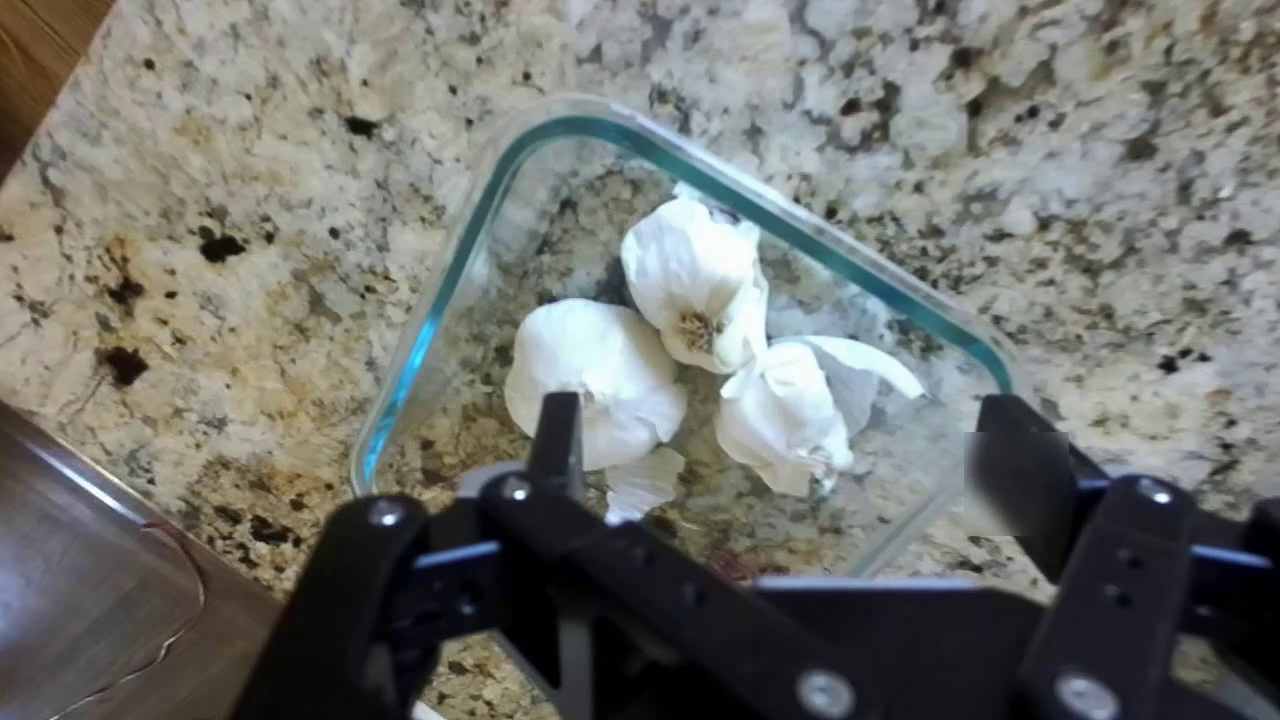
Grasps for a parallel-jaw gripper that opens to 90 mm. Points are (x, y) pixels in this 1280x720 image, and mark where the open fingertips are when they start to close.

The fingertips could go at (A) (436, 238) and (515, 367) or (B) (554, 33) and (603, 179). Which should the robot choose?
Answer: B

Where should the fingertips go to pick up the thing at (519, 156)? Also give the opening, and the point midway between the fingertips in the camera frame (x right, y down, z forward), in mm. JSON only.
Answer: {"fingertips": [[552, 51], [588, 168]], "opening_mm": 32, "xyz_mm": [-20, -69, 202]}

